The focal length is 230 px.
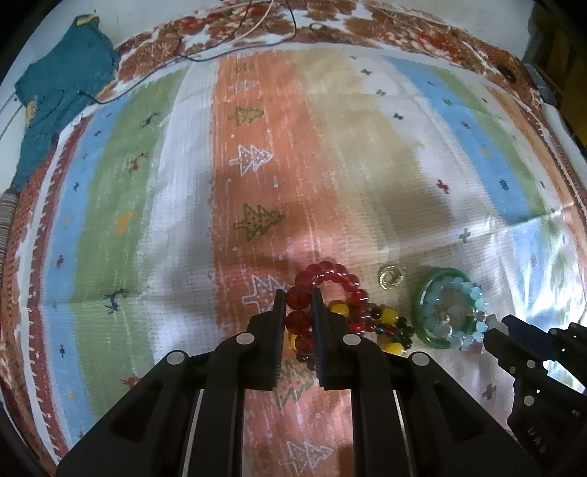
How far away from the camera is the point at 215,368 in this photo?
0.060 m

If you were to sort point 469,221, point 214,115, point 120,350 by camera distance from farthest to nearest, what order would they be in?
point 214,115 > point 469,221 > point 120,350

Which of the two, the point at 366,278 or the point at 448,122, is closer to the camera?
the point at 366,278

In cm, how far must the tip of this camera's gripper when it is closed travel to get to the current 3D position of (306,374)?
6.3

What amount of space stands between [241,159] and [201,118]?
0.094 m

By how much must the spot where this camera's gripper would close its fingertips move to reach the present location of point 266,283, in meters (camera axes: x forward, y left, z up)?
(0.036, 0.023, 0.004)

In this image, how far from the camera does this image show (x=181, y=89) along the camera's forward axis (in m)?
0.253

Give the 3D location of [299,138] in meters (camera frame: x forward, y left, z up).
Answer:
(0.217, -0.002, 0.107)

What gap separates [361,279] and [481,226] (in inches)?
6.01

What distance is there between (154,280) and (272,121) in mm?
200

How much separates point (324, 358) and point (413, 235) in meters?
0.150

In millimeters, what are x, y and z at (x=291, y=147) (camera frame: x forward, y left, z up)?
(213, 6, 95)

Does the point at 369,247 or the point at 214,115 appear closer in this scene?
the point at 369,247

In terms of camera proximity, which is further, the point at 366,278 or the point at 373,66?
the point at 373,66

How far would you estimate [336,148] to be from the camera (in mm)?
213

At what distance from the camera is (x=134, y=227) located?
0.178 m

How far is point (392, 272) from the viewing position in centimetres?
17.2

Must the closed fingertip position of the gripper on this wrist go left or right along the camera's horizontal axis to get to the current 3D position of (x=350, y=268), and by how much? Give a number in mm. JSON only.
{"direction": "right", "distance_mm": 42}

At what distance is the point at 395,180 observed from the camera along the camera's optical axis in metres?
0.200

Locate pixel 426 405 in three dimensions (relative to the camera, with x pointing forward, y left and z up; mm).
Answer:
(43, -37, -46)

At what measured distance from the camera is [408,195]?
0.193 m

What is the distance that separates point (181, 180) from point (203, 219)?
5.6cm

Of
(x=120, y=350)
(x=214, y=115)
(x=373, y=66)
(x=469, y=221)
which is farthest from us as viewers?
(x=373, y=66)

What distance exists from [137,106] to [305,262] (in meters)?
0.369

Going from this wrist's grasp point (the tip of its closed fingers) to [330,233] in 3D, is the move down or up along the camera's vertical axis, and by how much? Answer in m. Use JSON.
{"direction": "up", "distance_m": 0.042}

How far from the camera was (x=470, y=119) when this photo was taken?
25.8 cm

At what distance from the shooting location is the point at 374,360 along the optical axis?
64mm
